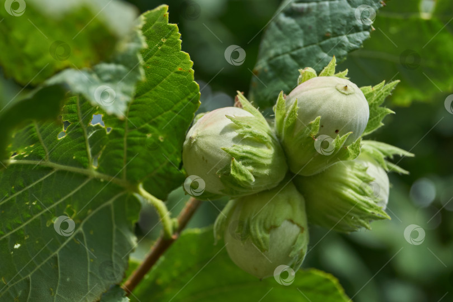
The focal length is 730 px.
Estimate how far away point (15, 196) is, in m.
0.147
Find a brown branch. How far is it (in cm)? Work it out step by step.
Location: (161, 246)
Opposite edges: (125, 290), (198, 201)
Span in the image = √((198 - 125)² + (290 - 201)²) = 115 px
True span ≈ 2.7 cm
Depth = focal length · true span / span in the image = 730 · 2.7 / 115 = 17.1 cm
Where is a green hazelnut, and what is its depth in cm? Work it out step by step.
Location: (234, 152)
Opposite edges: (185, 140), (286, 165)
Span in the image = √((286 - 185)² + (165 - 140)²) = 104 px
True span ≈ 2.0 cm
Depth = focal length · true span / span in the image = 730 · 2.0 / 104 = 14.0 cm
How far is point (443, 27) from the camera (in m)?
0.202
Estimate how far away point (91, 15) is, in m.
0.112
